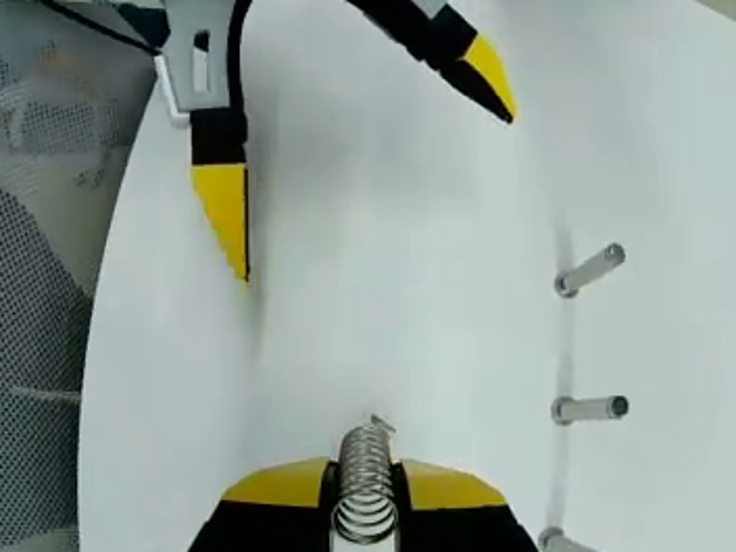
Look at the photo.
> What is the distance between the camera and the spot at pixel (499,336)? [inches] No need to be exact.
9 inches
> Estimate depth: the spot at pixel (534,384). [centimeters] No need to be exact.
23 centimeters
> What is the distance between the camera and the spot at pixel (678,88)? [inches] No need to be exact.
13 inches
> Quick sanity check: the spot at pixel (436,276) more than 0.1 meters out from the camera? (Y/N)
Y
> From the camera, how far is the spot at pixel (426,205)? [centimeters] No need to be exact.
26 centimeters
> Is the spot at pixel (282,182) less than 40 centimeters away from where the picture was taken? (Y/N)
Y
